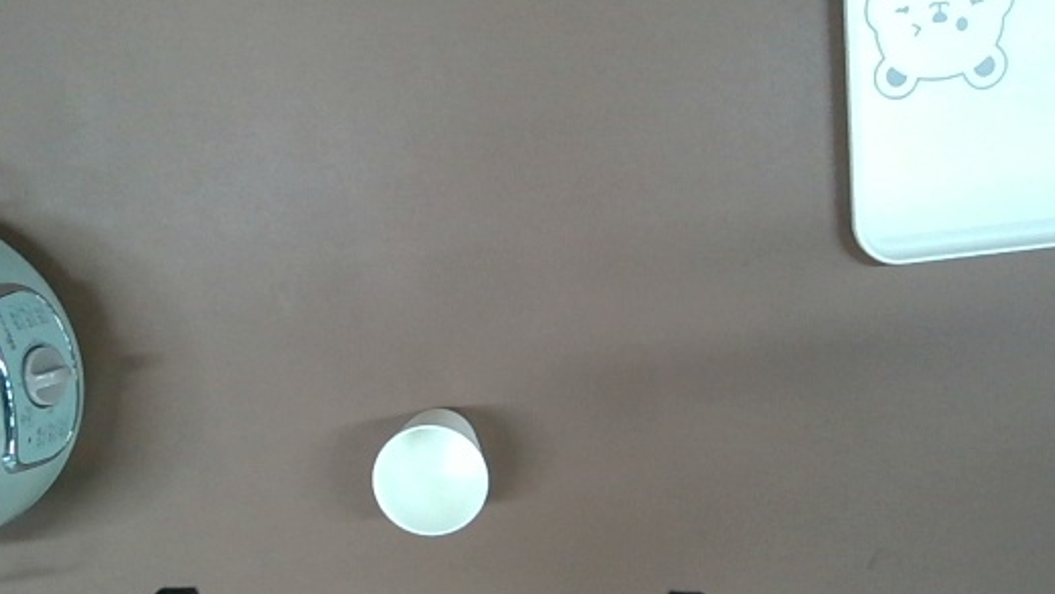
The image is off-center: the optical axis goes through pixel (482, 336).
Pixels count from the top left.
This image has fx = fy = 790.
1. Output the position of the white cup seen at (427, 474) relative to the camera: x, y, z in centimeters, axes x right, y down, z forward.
(-3.5, 8.9, 50.8)
